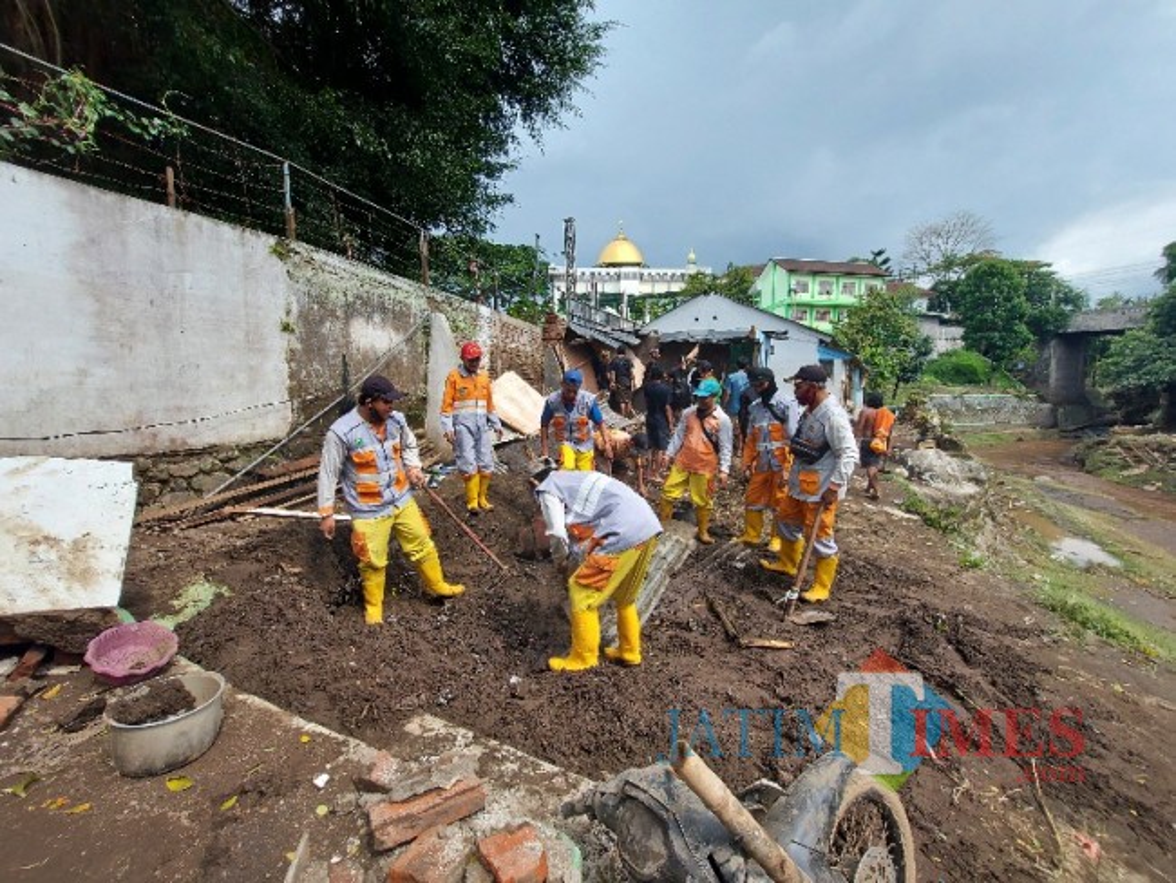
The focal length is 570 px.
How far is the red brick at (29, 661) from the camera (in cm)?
319.7
